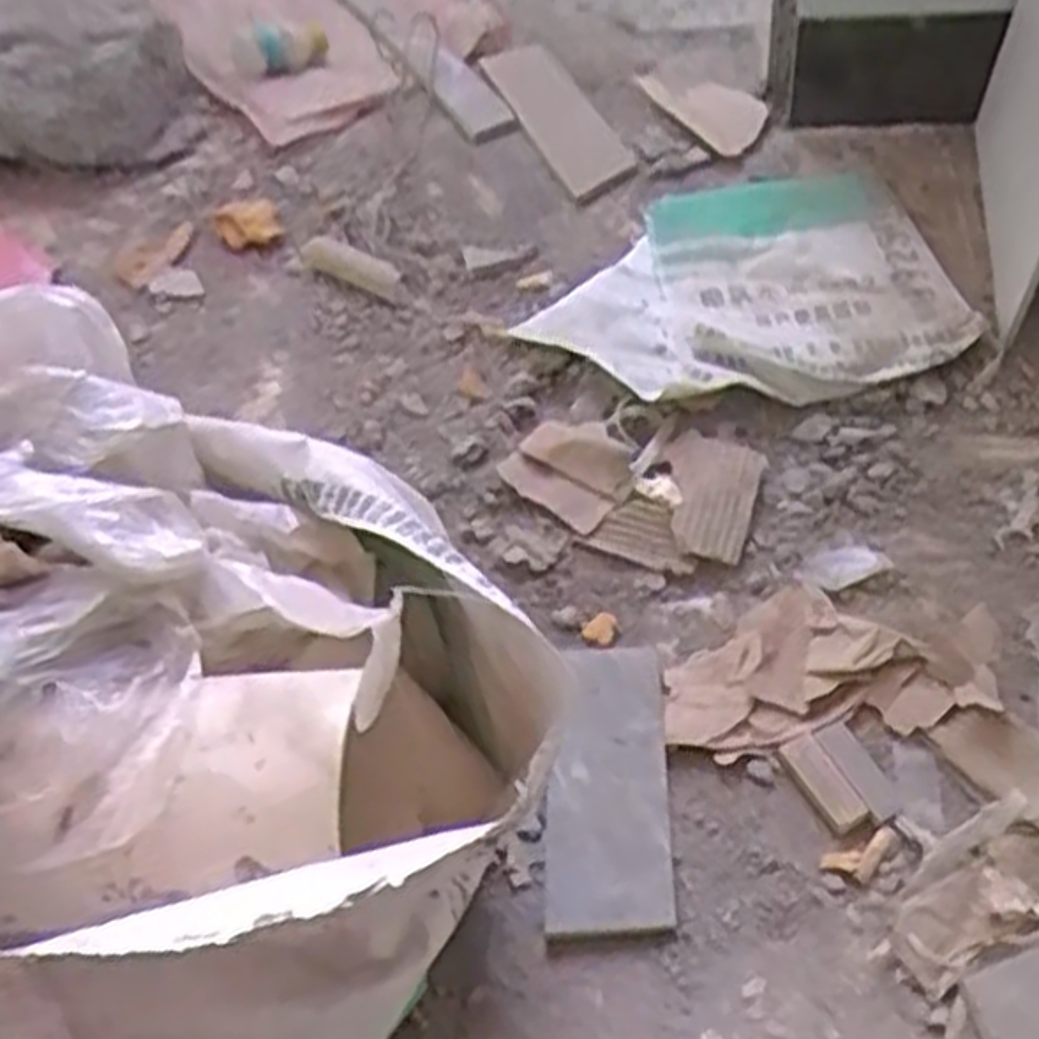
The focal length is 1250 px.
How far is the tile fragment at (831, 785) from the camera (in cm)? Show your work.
Edges: (806, 733), (877, 825)
Real span ≈ 6.2 cm
Span in pixels = sqrt((877 - 806)^2 + (825 - 733)^2) = 116 px
Depth = focal length * real span / span in pixels = 1250 * 6.2 / 116 = 66.8 cm
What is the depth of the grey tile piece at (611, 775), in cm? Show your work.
Edges: (603, 650), (611, 937)
Real span ≈ 15.5 cm
Span in pixels = sqrt((611 - 603)^2 + (937 - 650)^2) = 287 px
Depth = focal length * real span / span in pixels = 1250 * 15.5 / 287 = 67.5 cm
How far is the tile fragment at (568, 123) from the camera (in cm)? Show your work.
Edges: (511, 48), (610, 185)
Real span ≈ 13.4 cm
Span in pixels = sqrt((610 - 511)^2 + (185 - 48)^2) = 169 px
Depth = focal length * real span / span in pixels = 1250 * 13.4 / 169 = 99.1 cm
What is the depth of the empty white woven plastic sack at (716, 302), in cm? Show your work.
Edges: (509, 329), (954, 284)
Real span ≈ 31.0 cm
Span in pixels = sqrt((954 - 509)^2 + (329 - 284)^2) = 447 px
Depth = focal length * real span / span in pixels = 1250 * 31.0 / 447 = 86.7 cm
